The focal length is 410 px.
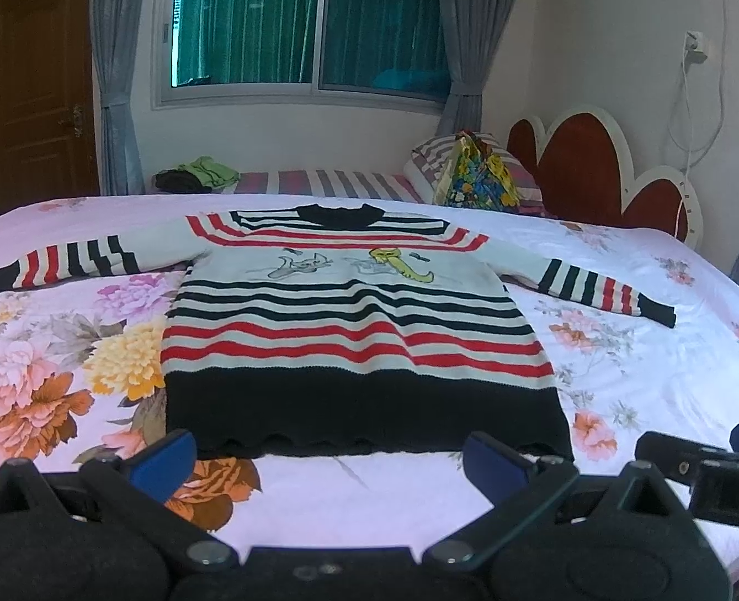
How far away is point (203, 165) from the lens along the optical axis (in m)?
1.757

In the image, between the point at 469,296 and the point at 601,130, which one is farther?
the point at 601,130

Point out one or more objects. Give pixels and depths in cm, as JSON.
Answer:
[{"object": "colourful bag", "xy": [478, 179], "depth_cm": 165.2}, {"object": "small striped sweater", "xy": [354, 337], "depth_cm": 42.2}, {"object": "bed", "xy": [646, 381], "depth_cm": 42.5}, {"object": "red headboard", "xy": [585, 171], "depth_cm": 159.8}]

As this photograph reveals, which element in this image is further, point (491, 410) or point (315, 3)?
point (315, 3)

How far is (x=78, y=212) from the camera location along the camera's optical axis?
685mm

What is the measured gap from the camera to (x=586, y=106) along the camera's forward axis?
1.543 m

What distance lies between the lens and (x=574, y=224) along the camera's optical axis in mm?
961

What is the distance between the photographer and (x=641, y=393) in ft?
1.327

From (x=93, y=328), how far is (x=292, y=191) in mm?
1504

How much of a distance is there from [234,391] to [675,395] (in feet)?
1.681

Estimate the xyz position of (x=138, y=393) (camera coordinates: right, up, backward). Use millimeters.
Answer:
(-200, -78, -310)

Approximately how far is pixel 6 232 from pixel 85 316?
457 mm

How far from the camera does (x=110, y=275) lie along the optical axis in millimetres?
473

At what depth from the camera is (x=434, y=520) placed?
25.2 centimetres

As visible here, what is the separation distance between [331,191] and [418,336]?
4.961ft

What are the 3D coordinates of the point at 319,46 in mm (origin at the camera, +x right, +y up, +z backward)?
(-231, 1367, -1896)

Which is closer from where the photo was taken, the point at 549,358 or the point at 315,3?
the point at 549,358

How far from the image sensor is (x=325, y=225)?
702 millimetres
